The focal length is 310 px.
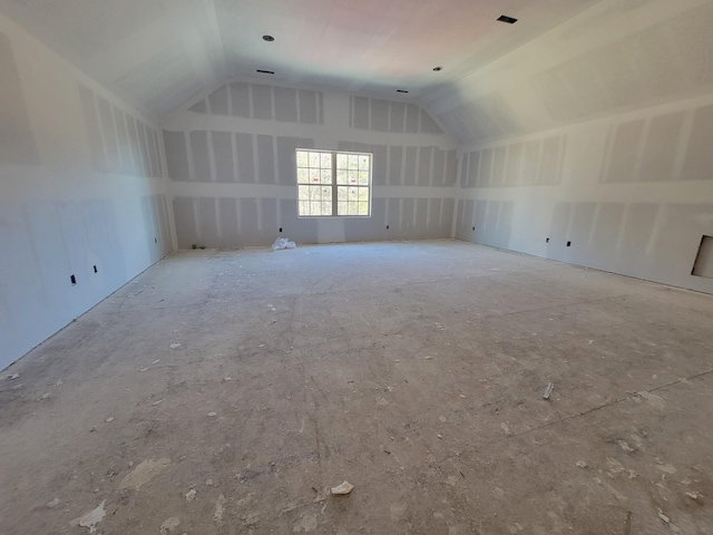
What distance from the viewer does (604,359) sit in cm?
231

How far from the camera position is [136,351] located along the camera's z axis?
2.36 meters

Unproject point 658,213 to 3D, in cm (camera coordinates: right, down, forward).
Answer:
(436, -78, 441)

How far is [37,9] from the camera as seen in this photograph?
7.75ft

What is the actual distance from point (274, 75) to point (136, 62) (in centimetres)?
274

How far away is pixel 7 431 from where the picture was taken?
1.55 meters

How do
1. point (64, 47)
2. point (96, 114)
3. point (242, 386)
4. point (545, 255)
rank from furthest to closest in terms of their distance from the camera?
point (545, 255), point (96, 114), point (64, 47), point (242, 386)

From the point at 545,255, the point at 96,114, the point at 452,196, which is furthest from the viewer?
the point at 452,196

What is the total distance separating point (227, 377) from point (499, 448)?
5.43 ft

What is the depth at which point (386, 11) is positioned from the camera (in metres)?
3.79

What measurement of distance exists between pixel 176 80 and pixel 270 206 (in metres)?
2.74

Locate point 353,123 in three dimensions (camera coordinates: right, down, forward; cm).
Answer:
(-6, -335, 710)

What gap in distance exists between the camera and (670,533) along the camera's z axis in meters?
1.11

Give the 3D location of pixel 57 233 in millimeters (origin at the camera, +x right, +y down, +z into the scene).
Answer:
(-2704, -307, 2764)

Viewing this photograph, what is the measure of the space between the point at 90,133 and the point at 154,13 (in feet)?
4.78

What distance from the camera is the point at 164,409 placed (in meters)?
1.73

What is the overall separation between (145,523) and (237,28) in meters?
5.35

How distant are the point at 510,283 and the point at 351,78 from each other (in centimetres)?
490

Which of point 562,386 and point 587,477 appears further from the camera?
point 562,386

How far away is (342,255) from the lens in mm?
6047

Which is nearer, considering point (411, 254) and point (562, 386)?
point (562, 386)

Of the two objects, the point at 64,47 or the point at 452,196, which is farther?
the point at 452,196

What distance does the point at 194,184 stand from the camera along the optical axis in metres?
6.30
